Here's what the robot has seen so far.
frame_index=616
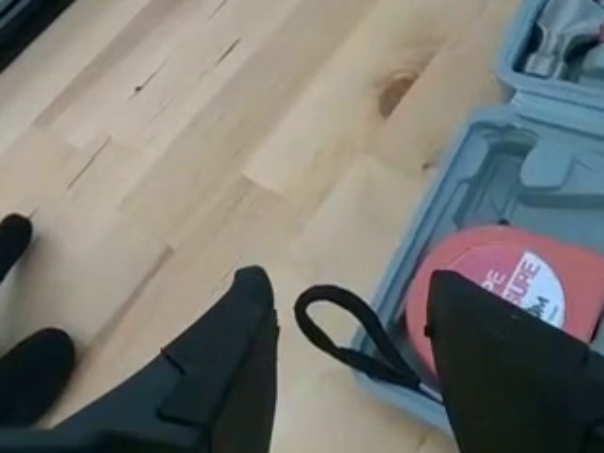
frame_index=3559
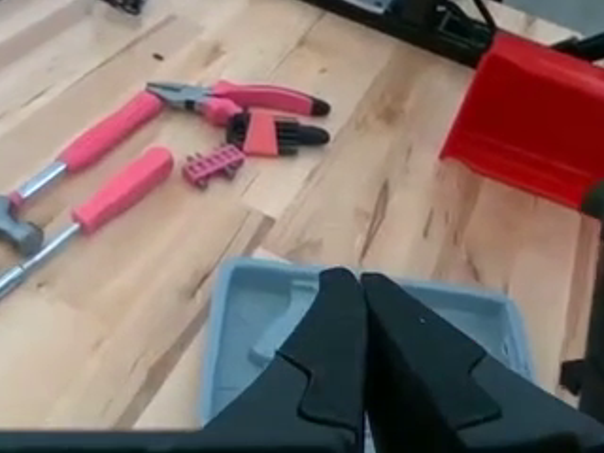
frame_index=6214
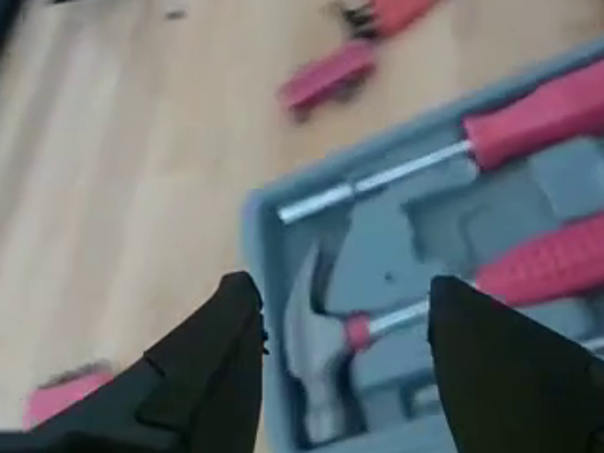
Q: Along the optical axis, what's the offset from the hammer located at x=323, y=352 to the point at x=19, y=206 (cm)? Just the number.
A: 16.4
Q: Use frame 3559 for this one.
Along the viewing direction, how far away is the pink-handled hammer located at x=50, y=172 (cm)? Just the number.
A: 43.8
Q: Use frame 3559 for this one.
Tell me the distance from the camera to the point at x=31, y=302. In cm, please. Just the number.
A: 37.9
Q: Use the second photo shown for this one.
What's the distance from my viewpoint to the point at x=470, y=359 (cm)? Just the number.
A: 7.4
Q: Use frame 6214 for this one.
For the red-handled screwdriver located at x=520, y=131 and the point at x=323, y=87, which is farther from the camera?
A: point at x=323, y=87
